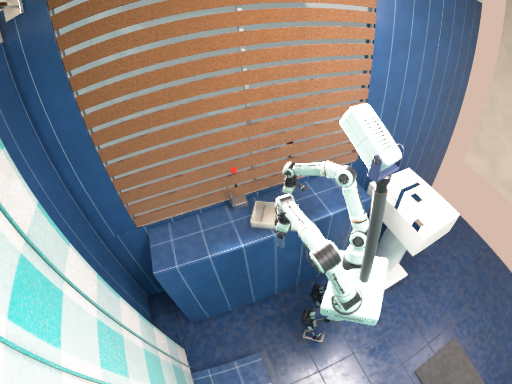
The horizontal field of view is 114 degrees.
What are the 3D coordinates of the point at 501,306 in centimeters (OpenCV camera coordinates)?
(243.4, 113.5, 152.2)

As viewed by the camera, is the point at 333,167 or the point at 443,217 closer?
the point at 333,167

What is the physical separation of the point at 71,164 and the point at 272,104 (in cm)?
114.9

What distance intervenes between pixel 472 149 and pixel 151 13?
4373mm

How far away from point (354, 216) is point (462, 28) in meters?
2.052

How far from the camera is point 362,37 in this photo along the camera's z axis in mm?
1242

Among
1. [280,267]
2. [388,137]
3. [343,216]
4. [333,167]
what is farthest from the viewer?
[280,267]

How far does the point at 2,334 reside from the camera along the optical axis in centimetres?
26.5

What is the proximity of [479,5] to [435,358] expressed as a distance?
10.283 feet

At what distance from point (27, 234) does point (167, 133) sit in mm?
879

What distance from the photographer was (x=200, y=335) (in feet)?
5.917

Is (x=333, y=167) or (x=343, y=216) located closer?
(x=333, y=167)

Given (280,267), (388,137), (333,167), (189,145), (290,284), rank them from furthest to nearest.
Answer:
1. (290,284)
2. (280,267)
3. (189,145)
4. (333,167)
5. (388,137)

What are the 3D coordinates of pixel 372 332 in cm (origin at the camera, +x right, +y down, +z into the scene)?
(93.0, 112.2, 169.2)

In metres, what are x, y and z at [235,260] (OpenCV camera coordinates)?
(-0.124, 0.414, 1.513)

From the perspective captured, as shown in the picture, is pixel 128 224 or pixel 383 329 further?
pixel 383 329

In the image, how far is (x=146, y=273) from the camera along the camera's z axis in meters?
1.869

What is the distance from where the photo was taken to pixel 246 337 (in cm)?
178.1

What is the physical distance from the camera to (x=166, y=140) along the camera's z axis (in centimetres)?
126.0

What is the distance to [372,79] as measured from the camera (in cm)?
147.4

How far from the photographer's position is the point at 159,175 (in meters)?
1.373

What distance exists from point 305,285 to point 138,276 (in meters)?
1.405

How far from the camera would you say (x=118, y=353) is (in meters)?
0.713
